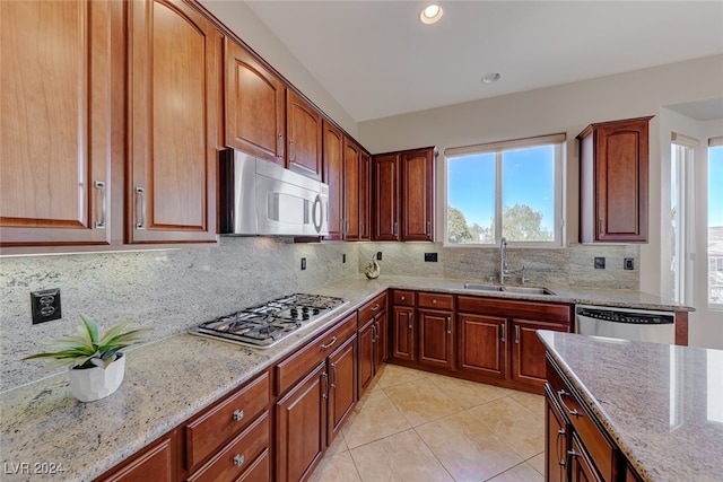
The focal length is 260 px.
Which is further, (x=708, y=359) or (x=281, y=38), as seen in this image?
(x=281, y=38)

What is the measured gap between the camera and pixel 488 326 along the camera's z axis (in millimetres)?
2521

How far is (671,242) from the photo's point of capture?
265 cm

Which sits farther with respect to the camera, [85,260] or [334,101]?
[334,101]

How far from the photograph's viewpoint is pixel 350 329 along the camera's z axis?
1.97 metres

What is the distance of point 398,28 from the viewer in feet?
6.68

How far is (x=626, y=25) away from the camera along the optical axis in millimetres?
2004

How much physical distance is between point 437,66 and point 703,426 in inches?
109

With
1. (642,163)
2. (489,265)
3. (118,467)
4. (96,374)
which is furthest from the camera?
(489,265)

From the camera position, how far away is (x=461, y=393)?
2.45 meters

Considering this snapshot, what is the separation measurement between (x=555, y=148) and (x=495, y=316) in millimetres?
1950

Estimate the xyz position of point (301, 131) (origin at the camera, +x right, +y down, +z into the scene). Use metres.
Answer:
(-0.43, -0.78, 1.89)

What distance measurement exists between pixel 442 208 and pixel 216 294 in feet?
8.69

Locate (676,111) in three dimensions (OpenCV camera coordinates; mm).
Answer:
(3010, -1243, 2531)

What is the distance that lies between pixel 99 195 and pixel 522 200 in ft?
11.3

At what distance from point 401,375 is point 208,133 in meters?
2.68

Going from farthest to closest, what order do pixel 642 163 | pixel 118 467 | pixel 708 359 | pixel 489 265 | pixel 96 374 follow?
1. pixel 489 265
2. pixel 642 163
3. pixel 708 359
4. pixel 96 374
5. pixel 118 467

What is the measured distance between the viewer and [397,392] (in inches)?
96.7

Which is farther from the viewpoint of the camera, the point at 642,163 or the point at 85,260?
the point at 642,163

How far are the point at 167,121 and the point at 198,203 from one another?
13.2 inches

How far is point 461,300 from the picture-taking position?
261 cm

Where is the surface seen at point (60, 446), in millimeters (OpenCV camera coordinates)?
(-732, 500, 643)

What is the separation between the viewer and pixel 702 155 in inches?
106
